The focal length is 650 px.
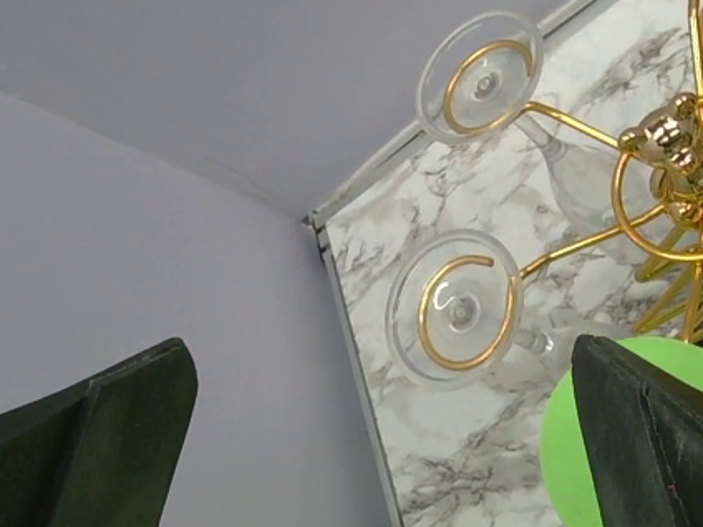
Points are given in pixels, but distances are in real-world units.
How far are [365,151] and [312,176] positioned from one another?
0.238 feet

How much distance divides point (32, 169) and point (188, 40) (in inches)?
7.05

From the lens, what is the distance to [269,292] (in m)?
0.734

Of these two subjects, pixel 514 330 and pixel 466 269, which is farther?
pixel 466 269

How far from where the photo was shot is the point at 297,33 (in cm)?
63.7

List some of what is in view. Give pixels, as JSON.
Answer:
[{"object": "green glass", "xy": [566, 463]}]

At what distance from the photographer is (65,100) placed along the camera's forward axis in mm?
639

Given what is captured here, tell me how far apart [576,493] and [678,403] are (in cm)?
13.3

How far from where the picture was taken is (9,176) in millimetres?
563

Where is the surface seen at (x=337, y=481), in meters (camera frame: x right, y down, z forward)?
(-0.013, 0.216, 0.646)

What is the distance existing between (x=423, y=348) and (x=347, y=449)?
1.423ft

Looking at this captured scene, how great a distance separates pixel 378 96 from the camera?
726 millimetres

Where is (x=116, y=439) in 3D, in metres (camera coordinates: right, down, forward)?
(-0.039, 0.030, 0.113)

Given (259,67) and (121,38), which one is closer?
(121,38)

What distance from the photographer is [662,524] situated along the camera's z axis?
0.307 ft

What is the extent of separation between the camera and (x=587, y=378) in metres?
0.134

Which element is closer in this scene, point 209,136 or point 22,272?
point 22,272

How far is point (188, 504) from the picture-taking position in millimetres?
511
